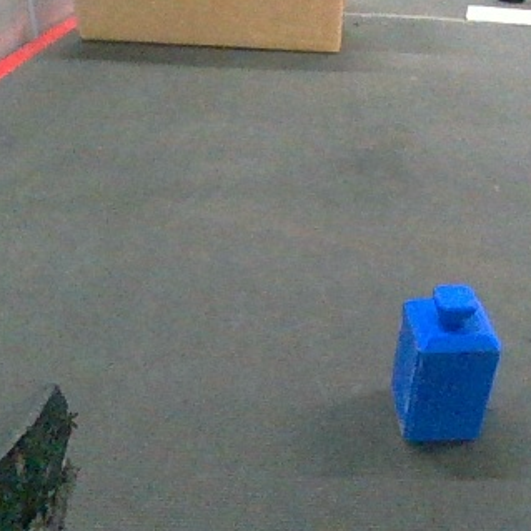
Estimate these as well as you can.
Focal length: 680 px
the blue container at [448, 350] span across:
5.6 centimetres
